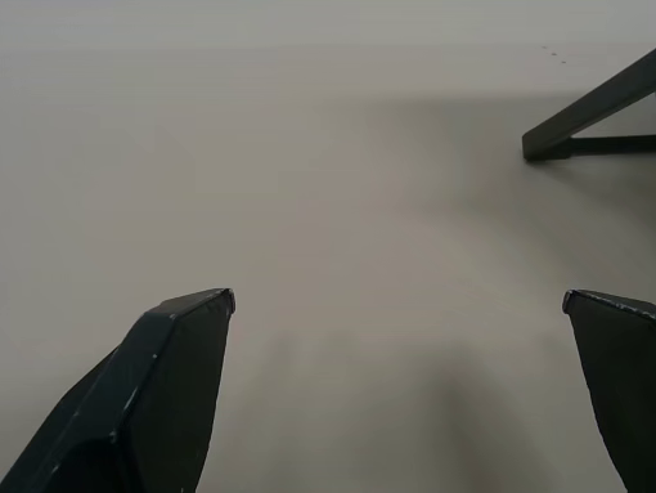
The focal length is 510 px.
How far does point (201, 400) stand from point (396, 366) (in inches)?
2.37

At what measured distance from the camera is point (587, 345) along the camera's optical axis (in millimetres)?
91

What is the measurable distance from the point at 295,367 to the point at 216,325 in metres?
0.04

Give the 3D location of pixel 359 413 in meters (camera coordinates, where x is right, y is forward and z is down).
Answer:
(0.008, 0.119, 0.040)

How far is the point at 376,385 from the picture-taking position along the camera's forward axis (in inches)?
4.92

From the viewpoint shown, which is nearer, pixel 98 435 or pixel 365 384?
pixel 98 435

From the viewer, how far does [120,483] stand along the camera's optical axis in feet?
0.20

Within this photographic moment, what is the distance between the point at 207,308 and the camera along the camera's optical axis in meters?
0.09

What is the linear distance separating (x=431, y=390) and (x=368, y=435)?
0.79 inches

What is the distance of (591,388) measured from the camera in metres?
0.09

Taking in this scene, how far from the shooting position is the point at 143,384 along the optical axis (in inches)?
2.55

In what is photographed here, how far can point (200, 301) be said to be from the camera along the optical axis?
8.7 cm

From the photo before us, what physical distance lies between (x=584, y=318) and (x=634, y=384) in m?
0.02

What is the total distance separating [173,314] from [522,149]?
0.619 feet

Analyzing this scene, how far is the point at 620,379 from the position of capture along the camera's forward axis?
0.259ft

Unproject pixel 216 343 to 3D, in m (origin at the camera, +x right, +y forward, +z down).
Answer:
(-0.020, 0.094, 0.018)

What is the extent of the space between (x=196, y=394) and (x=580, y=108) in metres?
0.16

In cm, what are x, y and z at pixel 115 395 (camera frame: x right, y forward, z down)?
(-2.6, 6.3, 1.8)

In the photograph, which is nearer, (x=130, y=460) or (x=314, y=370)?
(x=130, y=460)

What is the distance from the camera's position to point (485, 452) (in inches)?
4.36
